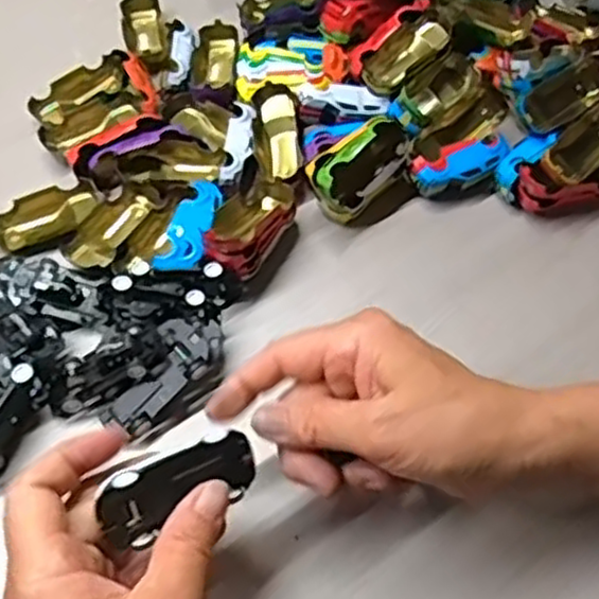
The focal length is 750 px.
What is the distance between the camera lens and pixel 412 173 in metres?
0.459

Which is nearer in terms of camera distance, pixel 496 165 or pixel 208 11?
pixel 496 165

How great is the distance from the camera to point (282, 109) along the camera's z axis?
49.1cm

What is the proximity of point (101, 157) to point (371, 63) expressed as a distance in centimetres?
18.0

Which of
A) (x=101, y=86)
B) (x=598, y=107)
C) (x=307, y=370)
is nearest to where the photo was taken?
(x=307, y=370)

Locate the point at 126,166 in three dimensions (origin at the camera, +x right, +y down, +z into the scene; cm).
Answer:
(-10.6, -8.3, 48.5)

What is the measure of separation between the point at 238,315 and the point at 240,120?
0.417 ft

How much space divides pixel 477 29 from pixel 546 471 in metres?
0.320

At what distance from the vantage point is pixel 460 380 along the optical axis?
31.3 cm

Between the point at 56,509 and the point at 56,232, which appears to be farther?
the point at 56,232

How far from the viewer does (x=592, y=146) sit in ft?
1.518

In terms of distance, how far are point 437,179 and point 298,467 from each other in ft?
0.677

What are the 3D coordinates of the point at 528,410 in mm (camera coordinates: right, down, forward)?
(95, 46, 306)

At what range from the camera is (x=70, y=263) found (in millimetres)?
441

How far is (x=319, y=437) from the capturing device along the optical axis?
319 mm

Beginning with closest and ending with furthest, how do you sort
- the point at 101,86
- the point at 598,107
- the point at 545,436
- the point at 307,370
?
1. the point at 545,436
2. the point at 307,370
3. the point at 598,107
4. the point at 101,86

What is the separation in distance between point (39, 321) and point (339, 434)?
0.640 ft

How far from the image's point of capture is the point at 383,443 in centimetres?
30.2

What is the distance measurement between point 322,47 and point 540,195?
18.3cm

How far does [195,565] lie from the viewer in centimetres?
29.3

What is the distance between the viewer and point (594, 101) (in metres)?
0.467

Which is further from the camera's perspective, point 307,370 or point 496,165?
point 496,165

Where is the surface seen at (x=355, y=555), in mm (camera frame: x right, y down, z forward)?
(27, 121, 361)
